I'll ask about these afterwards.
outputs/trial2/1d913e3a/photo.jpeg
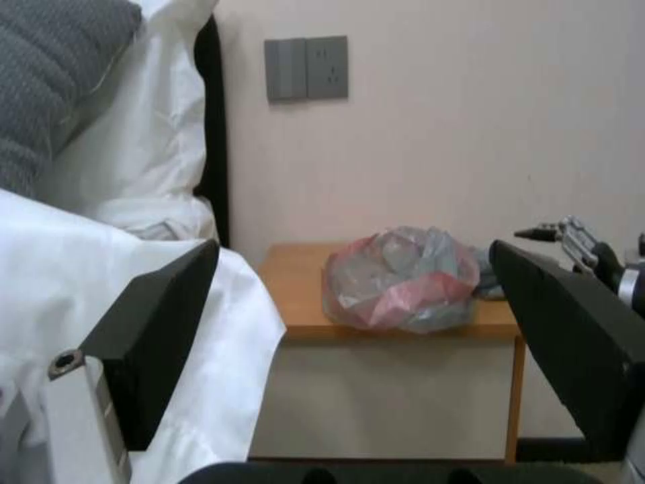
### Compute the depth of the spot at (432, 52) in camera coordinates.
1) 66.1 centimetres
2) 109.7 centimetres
1)

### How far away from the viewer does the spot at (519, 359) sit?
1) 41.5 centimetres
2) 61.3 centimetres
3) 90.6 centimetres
1)

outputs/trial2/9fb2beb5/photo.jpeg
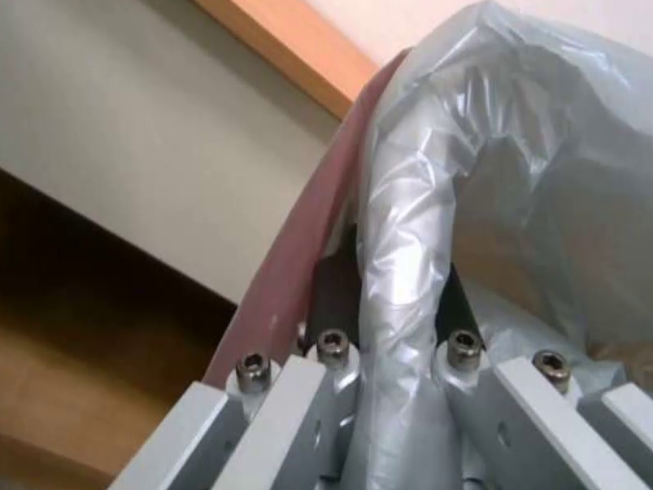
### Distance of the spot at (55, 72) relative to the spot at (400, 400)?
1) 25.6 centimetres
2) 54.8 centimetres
1)

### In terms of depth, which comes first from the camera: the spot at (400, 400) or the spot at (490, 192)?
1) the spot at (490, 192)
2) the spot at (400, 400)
2)

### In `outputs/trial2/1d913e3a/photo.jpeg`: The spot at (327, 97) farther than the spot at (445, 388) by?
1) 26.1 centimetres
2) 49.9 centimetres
1)

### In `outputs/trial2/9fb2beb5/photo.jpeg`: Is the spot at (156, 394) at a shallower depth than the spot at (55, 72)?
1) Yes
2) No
2)

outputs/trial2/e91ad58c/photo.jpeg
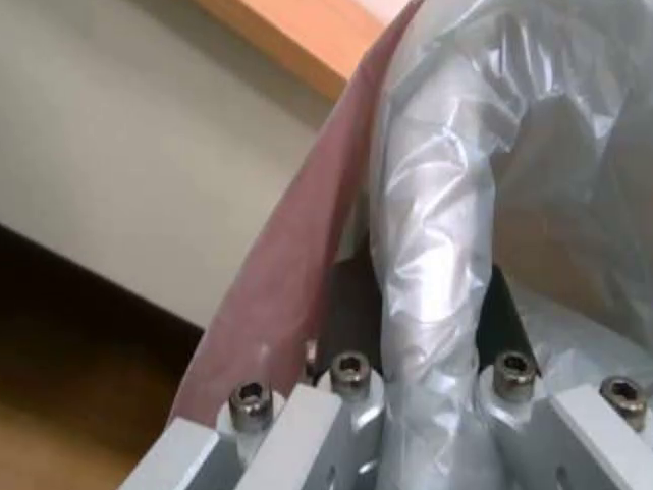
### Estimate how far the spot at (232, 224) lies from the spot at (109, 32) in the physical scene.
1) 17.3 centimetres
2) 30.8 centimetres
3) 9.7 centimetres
3)

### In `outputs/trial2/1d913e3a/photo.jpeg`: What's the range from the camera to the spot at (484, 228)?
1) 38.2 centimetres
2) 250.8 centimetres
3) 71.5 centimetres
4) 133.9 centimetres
3)

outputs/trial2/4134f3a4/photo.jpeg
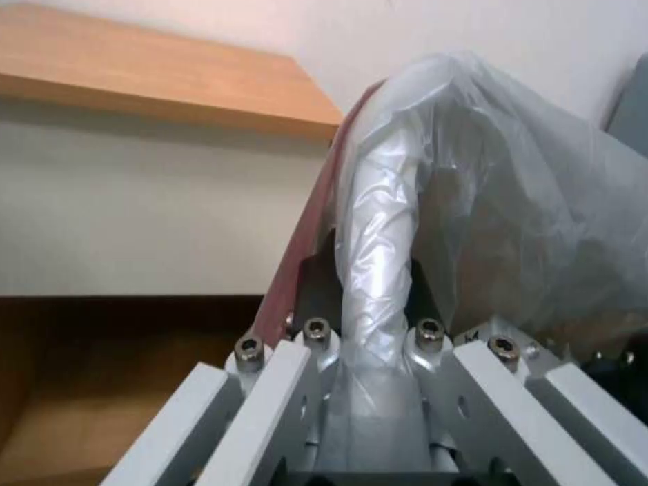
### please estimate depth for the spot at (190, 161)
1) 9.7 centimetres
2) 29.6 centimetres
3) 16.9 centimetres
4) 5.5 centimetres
2)

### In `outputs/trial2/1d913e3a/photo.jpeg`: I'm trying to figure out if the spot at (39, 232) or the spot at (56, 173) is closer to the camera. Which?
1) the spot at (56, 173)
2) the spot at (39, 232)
2)

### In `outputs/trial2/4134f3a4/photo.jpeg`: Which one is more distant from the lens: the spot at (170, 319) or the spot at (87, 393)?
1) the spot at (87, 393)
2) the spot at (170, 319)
2)

